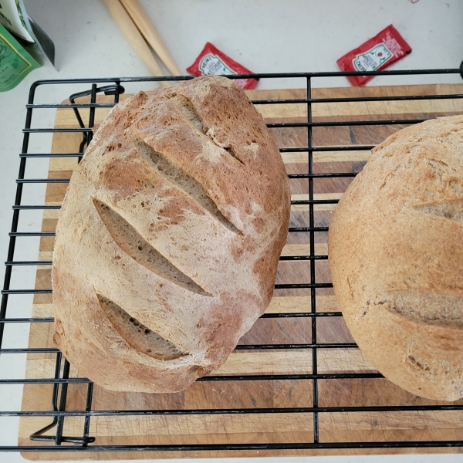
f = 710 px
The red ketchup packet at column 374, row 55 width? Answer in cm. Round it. 3 centimetres
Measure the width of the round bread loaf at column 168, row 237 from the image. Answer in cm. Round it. 17 centimetres
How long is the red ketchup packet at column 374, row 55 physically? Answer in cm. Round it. 7 centimetres
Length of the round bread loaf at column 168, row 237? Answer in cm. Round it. 25 centimetres
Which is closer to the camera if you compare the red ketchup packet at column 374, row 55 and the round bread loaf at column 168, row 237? The round bread loaf
